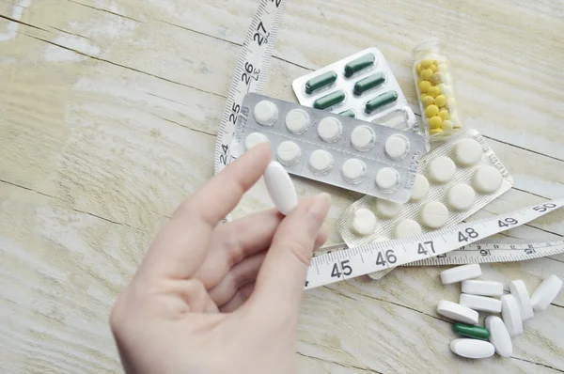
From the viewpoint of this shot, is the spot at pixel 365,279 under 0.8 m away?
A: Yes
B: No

A

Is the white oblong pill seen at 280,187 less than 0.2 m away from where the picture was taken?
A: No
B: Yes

A

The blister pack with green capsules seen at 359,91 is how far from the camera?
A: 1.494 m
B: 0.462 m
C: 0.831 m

B

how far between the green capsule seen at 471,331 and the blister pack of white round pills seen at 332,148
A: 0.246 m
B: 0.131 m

B

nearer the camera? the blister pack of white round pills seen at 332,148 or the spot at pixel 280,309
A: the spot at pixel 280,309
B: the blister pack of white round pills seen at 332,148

A

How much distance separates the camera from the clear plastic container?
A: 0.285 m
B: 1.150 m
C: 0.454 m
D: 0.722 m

C

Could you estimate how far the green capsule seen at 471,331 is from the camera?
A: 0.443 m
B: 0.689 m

A

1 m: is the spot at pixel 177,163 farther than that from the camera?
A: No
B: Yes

A

